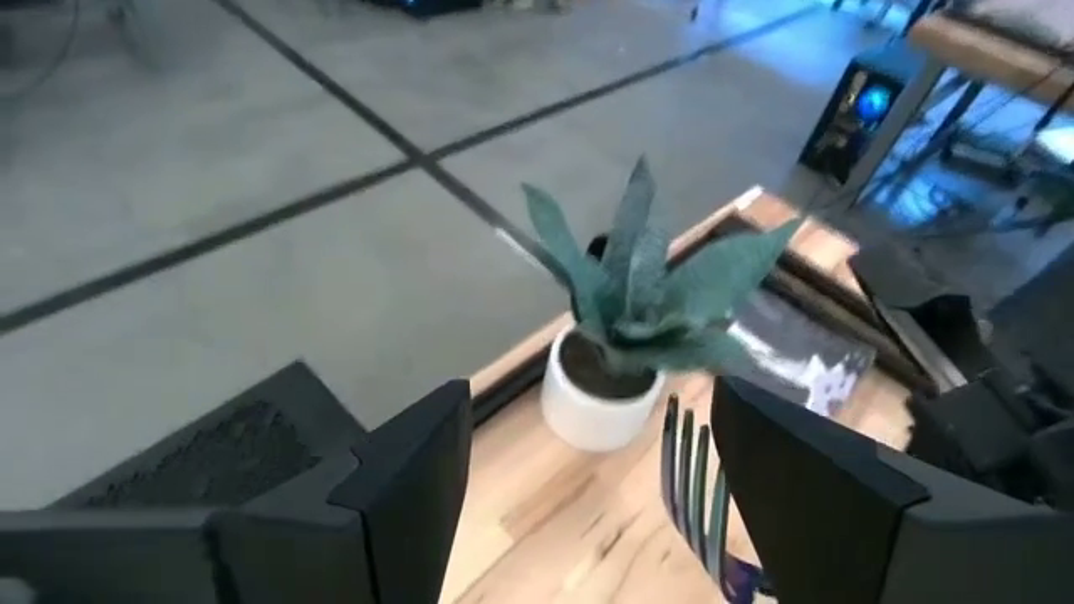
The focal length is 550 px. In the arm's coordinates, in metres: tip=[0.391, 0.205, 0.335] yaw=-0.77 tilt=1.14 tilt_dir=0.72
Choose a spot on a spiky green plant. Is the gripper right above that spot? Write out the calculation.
Spiky green plant: pixel (641, 289)
Going straight down, the gripper lands: below the picture
Error right in the picture ≈ 0.091 m
Error up in the picture ≈ 0.228 m
Picture right, in the arm's axes = (cos(yaw), sin(yaw)) = (cos(-0.77), sin(-0.77)) = (0.718, -0.696)
Picture up, in the arm's axes = (-sin(yaw), cos(yaw)) = (0.696, 0.718)
Move = error right × picture right + error up × picture up = 0.091 × (0.718, -0.696) + 0.228 × (0.696, 0.718) = (0.224, 0.100) m
New position = tip + move = (0.391, 0.205) + (0.224, 0.100) = (0.615, 0.305) m
Distance to move = √(0.224² + 0.100²) = 0.245 m
Lined up (within 0.02 m)? 0.245 ≥ 0.02, so no
